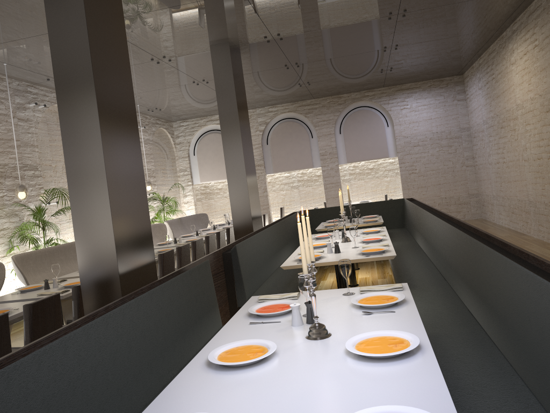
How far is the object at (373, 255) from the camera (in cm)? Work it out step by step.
Opposite edges: (364, 255), (382, 254)
Real size: about 17.8 cm
Size in pixels = sqrt((382 - 364)^2 + (255 - 254)^2) = 18 px
Focal length: about 480 px
Depth = focal length * real size / size in pixels = 480 * 17.8 / 18 = 474.7 cm
